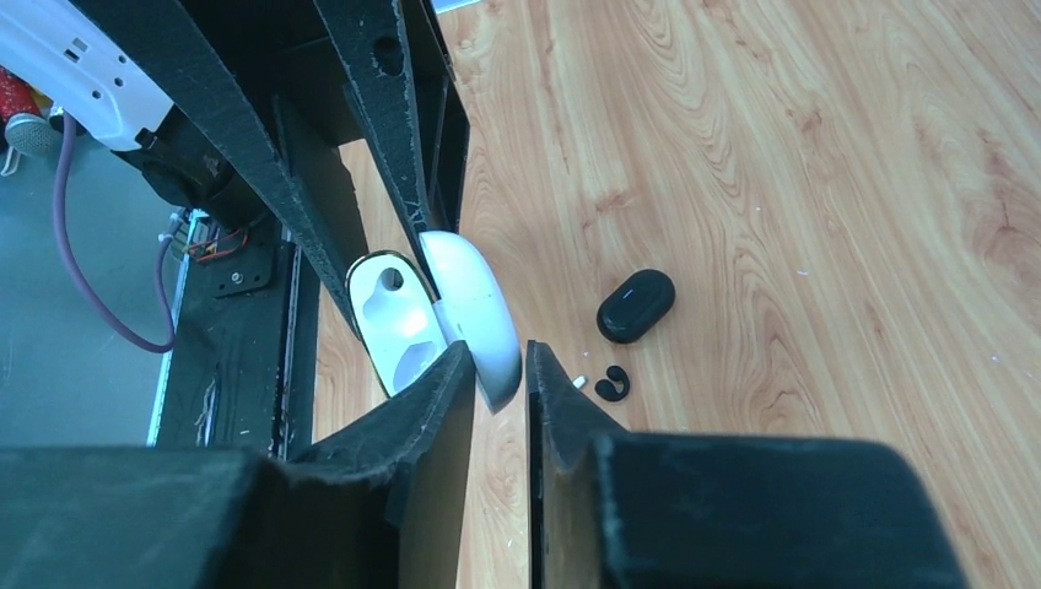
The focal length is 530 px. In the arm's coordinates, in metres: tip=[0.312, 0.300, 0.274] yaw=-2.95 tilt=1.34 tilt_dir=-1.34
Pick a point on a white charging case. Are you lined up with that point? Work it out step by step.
White charging case: pixel (406, 325)
Going straight down, the gripper lands at: (494, 355)
Gap right in the picture ~ -0.022 m
Gap up in the picture ~ 0.006 m
Picture right, in the arm's axes = (cos(yaw), sin(yaw)) = (cos(-2.95), sin(-2.95)) = (-0.982, -0.190)
Picture up, in the arm's axes = (-sin(yaw), cos(yaw)) = (0.190, -0.982)
Move = gap right * picture right + gap up * picture up = -0.022 * (-0.982, -0.190) + 0.006 * (0.190, -0.982) = (0.023, -0.002) m
New position = tip + move = (0.312, 0.300) + (0.023, -0.002) = (0.335, 0.298) m
Distance to move = sqrt(0.023**2 + (-0.002)**2) = 0.023 m
Lined up (within 0.02 m)? 0.023 >= 0.02, so no
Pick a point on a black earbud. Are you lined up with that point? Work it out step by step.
Black earbud: pixel (605, 387)
Going straight down, the gripper lands at: (494, 355)
Gap right in the picture ~ 0.023 m
Gap up in the picture ~ 0.060 m, ignoring height (the point only appears below the landing spot because of the viewpoint)
Picture right, in the arm's axes = (cos(yaw), sin(yaw)) = (cos(-2.95), sin(-2.95)) = (-0.982, -0.190)
Picture up, in the arm's axes = (-sin(yaw), cos(yaw)) = (0.190, -0.982)
Move = gap right * picture right + gap up * picture up = 0.023 * (-0.982, -0.190) + 0.060 * (0.190, -0.982) = (-0.011, -0.063) m
New position = tip + move = (0.312, 0.300) + (-0.011, -0.063) = (0.301, 0.237) m
Distance to move = sqrt((-0.011)**2 + (-0.063)**2) = 0.064 m
Lined up (within 0.02 m)? 0.064 >= 0.02, so no
